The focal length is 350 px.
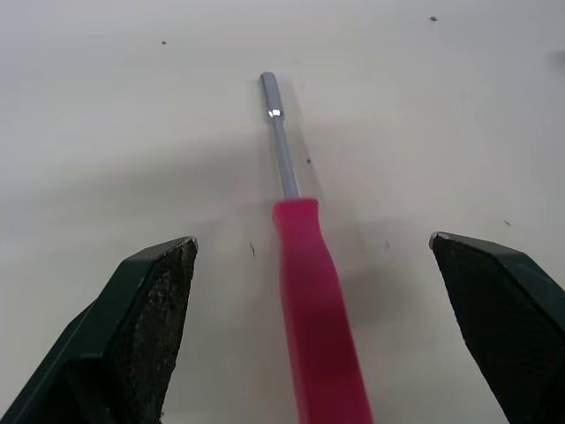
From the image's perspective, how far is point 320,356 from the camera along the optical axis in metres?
0.094

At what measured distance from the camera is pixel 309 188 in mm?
142

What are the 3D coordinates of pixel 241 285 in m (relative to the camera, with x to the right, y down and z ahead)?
(-0.015, 0.024, 0.120)

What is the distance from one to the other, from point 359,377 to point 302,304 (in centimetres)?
2.5

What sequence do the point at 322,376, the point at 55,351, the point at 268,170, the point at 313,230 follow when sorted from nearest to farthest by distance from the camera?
the point at 55,351 < the point at 322,376 < the point at 313,230 < the point at 268,170

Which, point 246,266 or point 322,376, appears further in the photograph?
point 246,266

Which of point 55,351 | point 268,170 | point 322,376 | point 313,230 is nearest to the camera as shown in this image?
point 55,351

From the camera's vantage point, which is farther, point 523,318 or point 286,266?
point 286,266

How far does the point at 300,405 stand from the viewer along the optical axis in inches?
3.48

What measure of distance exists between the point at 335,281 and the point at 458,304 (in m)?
0.034

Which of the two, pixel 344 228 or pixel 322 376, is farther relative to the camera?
pixel 344 228

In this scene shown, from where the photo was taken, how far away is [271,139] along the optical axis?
0.507 ft

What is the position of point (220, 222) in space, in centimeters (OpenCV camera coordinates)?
(-2.4, 0.3, 13.3)

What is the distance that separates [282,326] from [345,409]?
33mm

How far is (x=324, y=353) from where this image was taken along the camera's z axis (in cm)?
9.4

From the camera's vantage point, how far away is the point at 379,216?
13.7 centimetres

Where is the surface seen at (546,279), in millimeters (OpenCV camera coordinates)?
(51, 12, 67)

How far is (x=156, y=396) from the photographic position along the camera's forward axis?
7.1 centimetres

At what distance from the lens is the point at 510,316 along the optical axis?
0.068 m

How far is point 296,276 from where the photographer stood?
107 millimetres

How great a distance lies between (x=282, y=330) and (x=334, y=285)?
0.023 meters

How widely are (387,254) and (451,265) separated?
0.036 m

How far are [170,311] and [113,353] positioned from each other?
0.93 inches
